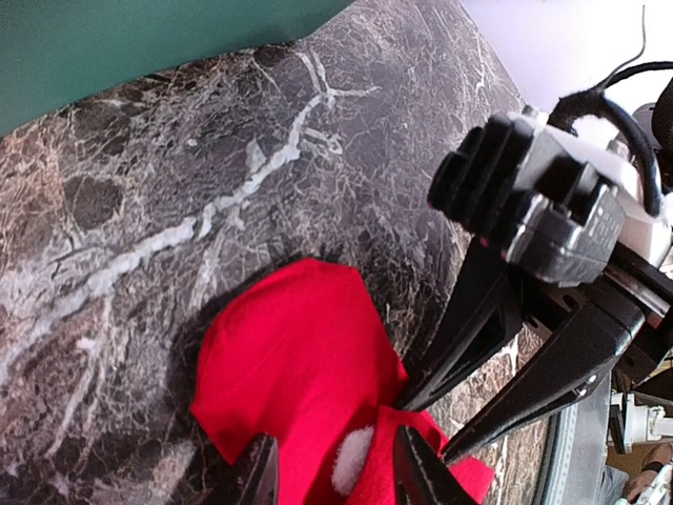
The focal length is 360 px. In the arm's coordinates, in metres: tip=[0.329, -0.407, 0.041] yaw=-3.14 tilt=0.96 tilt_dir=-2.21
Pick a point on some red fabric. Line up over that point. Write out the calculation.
Red fabric: at (300, 367)
Going straight down, the gripper lands at: (292, 431)
Gap right in the picture ≈ 0.002 m
Gap up in the picture ≈ 0.022 m
Picture right, in the arm's axes = (cos(yaw), sin(yaw)) = (cos(-3.14), sin(-3.14)) = (-1.000, -0.002)
Picture up, in the arm's axes = (-sin(yaw), cos(yaw)) = (0.002, -1.000)
Move = gap right × picture right + gap up × picture up = 0.002 × (-1.000, -0.002) + 0.022 × (0.002, -1.000) = (-0.002, -0.022) m
Goal = tip + move = (0.329, -0.407) + (-0.002, -0.022) = (0.327, -0.429) m
Distance to move = √((-0.002)² + (-0.022)²) = 0.022 m
Lined up before moving (within 0.02 m)? 0.022 ≥ 0.02, so no
